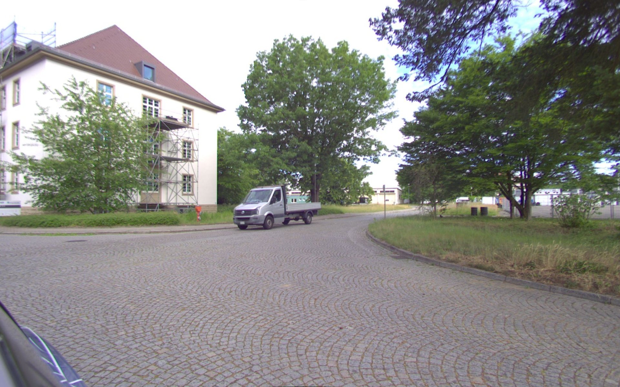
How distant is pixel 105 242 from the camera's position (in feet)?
40.5

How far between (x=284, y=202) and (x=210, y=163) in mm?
21503

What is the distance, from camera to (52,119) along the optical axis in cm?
2378

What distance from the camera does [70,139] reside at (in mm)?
21990

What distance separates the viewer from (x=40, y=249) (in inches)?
406

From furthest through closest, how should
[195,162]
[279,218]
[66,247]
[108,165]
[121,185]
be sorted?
1. [195,162]
2. [108,165]
3. [121,185]
4. [279,218]
5. [66,247]

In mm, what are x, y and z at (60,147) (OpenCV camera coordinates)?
(-15720, -2827, 20670)

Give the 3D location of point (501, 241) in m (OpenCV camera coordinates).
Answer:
(6.15, 1.48, 10.08)

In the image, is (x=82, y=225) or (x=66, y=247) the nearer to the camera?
(x=66, y=247)

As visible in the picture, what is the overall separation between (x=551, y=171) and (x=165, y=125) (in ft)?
94.1

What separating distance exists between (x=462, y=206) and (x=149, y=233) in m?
33.1

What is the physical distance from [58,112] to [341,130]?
23788 millimetres

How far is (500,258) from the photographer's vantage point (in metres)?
7.57

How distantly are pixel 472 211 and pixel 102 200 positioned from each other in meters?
35.4

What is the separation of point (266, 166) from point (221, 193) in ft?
84.5

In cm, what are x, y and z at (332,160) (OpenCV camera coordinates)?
(277, -315, 3310)

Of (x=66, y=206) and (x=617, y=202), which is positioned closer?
(x=617, y=202)

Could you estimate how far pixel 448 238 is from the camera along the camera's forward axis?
1079 centimetres

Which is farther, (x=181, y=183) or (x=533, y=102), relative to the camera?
(x=181, y=183)

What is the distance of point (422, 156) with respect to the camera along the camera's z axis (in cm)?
2220

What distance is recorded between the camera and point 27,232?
56.0 feet

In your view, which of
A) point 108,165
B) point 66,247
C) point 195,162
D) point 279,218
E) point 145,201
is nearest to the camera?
point 66,247

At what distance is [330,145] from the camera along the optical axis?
32825 mm
